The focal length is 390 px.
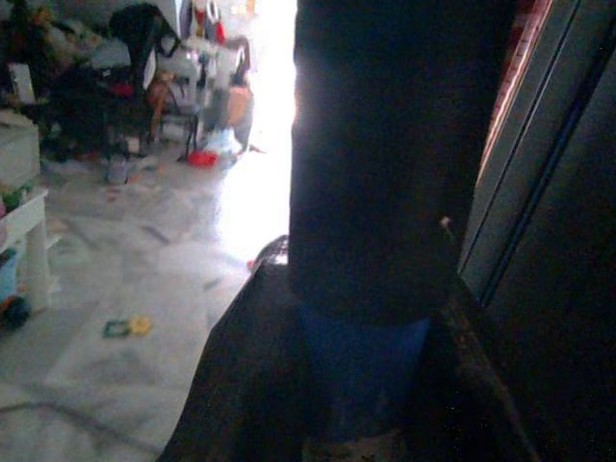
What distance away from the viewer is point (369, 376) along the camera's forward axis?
2.46 inches

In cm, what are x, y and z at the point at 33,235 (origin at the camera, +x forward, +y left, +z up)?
(114.6, 80.9, -3.1)

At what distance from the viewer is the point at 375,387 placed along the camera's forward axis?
0.06m

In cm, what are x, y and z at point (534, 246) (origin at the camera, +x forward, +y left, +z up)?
(68.9, -39.6, -3.9)

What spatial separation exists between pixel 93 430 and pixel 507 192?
105.4 centimetres

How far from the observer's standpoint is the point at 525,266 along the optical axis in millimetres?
703

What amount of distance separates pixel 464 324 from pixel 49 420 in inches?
46.46

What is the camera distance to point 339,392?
64 millimetres

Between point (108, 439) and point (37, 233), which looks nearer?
point (108, 439)

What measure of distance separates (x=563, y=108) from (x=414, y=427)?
0.72 metres

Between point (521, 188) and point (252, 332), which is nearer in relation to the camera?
point (252, 332)

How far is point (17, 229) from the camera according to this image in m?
1.02

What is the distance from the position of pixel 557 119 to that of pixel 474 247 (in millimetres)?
249

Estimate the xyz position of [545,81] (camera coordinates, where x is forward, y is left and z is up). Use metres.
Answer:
(0.622, -0.373, 0.227)

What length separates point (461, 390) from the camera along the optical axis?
0.187 ft

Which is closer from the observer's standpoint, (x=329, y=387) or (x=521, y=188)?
(x=329, y=387)

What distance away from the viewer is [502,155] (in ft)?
2.17

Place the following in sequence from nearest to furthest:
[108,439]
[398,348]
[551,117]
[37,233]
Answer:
[398,348]
[551,117]
[108,439]
[37,233]

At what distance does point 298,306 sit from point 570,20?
0.74 meters

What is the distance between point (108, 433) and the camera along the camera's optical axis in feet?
3.09

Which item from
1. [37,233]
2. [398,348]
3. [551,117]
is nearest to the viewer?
[398,348]

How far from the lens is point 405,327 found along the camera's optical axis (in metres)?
0.06
